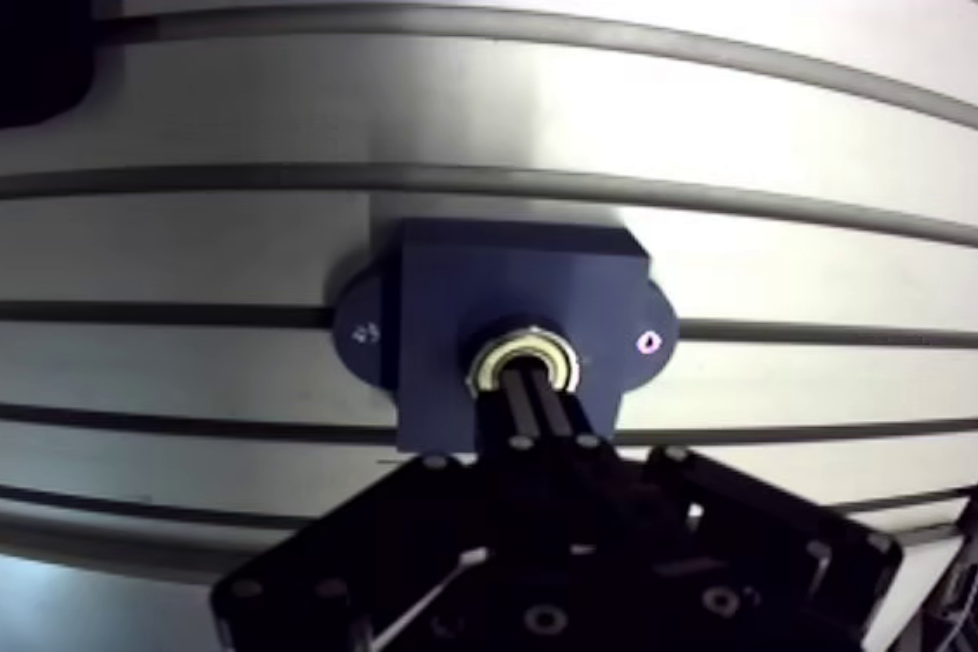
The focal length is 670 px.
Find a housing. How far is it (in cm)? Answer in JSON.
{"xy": [515, 286], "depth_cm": 19.6}
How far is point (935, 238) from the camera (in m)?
0.209
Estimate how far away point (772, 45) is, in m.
0.177
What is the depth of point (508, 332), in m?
0.195
